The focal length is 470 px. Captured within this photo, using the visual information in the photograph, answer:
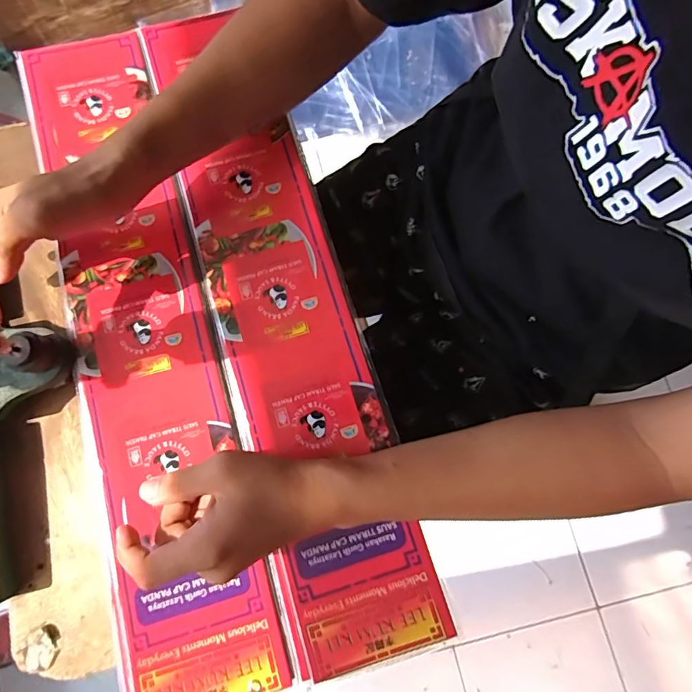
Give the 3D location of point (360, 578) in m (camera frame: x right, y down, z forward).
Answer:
(0.010, 0.173, 0.357)

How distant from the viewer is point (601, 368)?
18.88 inches

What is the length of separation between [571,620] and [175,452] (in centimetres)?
109.4

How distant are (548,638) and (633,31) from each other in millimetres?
1192

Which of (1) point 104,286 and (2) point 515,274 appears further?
(2) point 515,274

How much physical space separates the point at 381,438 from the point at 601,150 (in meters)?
0.243

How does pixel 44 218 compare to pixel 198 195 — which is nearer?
pixel 44 218

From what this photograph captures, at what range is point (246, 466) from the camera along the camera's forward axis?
30.7 centimetres

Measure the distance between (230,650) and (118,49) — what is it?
526mm

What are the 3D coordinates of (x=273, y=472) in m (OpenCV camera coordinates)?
(-0.048, 0.083, 0.311)

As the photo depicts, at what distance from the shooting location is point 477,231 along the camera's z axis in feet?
1.506

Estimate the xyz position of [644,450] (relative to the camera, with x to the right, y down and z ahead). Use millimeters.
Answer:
(192, 68, 322)

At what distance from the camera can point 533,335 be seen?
467 millimetres

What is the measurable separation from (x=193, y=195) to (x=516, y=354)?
0.342 metres

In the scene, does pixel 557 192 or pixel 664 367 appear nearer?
pixel 557 192

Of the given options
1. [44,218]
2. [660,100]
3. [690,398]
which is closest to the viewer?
[660,100]

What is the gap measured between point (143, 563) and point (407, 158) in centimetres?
43.5

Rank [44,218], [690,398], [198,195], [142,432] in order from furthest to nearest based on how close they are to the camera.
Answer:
[198,195], [142,432], [690,398], [44,218]

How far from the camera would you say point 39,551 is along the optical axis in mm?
367

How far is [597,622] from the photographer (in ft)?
3.623

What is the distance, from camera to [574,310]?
44.6cm

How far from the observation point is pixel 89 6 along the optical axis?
1.122 m

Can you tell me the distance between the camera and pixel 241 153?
0.415 metres
